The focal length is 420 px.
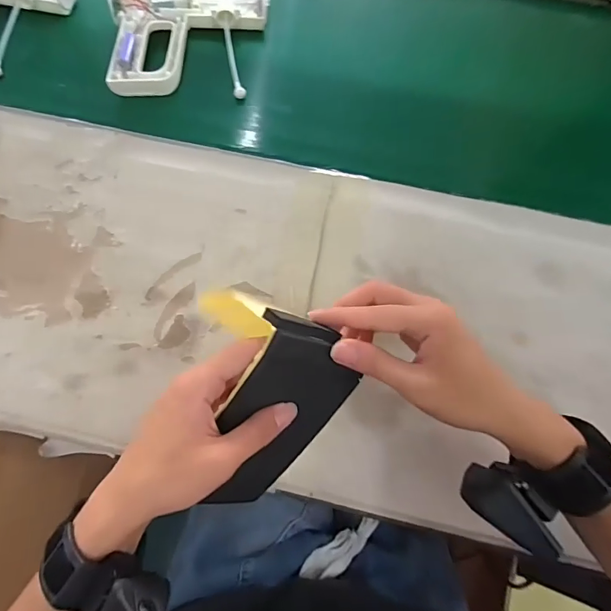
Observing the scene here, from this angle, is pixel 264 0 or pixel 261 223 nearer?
pixel 261 223

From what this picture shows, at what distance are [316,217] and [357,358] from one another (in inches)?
8.74

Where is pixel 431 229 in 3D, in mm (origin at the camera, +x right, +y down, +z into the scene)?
(133, -85, 464)

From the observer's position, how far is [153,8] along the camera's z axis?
1.734ft

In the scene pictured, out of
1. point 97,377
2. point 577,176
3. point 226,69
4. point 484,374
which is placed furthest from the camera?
point 577,176

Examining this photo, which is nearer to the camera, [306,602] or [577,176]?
[306,602]

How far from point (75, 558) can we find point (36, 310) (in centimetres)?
25.3

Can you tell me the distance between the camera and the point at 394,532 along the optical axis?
488 millimetres

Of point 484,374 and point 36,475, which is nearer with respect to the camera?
point 484,374

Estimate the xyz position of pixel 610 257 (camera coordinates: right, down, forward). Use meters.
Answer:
(0.334, -0.058, 0.503)

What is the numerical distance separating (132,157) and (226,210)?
131mm

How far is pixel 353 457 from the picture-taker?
414mm

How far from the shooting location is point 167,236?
44.5 cm

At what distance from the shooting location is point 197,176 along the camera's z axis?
467 millimetres

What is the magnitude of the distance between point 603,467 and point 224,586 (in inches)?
13.61

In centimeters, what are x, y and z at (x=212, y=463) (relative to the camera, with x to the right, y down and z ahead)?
(-5.9, 9.5, 26.4)

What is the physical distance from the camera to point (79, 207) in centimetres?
44.5

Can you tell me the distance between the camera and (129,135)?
46.5cm

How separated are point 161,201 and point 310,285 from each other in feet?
0.636

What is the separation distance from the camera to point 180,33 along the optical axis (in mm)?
517

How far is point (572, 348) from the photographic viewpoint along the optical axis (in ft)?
1.556

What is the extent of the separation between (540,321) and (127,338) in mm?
431

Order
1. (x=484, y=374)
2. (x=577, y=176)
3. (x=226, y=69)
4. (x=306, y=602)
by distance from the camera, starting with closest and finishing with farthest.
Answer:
1. (x=484, y=374)
2. (x=306, y=602)
3. (x=226, y=69)
4. (x=577, y=176)
